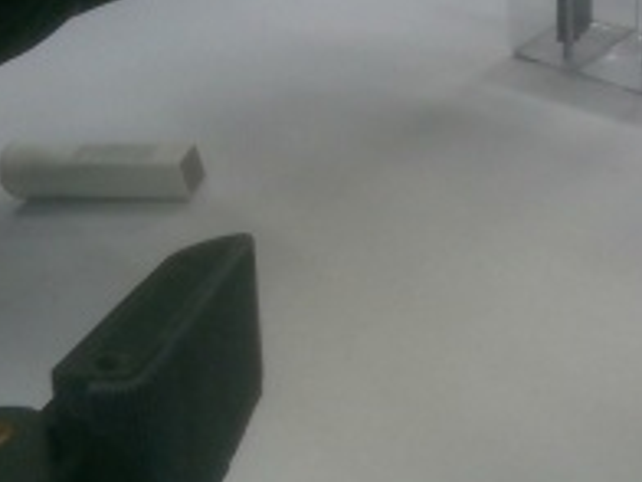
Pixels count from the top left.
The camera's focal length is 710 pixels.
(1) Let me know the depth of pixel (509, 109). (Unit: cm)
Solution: 32.9
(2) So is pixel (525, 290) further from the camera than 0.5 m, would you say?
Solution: No.
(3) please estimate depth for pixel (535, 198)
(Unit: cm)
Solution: 27.4
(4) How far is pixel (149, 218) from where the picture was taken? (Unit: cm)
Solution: 32.3
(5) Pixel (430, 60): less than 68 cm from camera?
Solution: Yes.
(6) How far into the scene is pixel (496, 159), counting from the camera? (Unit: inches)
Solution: 11.8
